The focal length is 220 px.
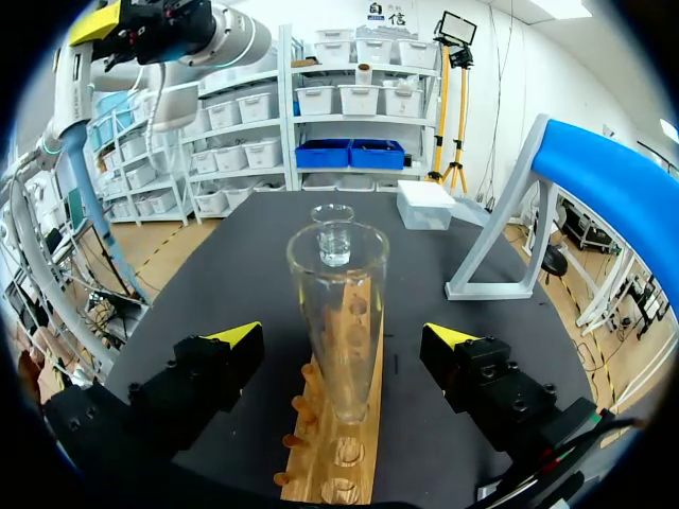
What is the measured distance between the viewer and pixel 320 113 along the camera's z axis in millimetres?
1511

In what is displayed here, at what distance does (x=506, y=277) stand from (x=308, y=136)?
86.67 inches

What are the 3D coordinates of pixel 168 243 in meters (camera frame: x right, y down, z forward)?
(-1.860, -0.044, 1.835)

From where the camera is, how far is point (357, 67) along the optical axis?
1.118 m

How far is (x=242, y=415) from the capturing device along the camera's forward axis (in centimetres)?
16.3

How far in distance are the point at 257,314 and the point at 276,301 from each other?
3.4cm

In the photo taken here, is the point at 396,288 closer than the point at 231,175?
Yes

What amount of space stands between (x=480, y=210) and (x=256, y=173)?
70.88 inches

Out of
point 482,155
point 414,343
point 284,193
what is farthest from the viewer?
point 482,155

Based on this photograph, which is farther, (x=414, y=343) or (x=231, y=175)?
(x=231, y=175)

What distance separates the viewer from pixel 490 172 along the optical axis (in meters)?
2.024

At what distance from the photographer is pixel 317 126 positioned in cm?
199.7

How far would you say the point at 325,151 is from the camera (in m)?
1.581

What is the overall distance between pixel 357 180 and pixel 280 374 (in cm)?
192.3

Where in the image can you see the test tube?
(337, 286)

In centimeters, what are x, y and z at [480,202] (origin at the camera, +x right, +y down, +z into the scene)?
(160.4, -53.7, 225.5)

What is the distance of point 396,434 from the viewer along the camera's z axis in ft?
0.499

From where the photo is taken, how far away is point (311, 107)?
1.472m
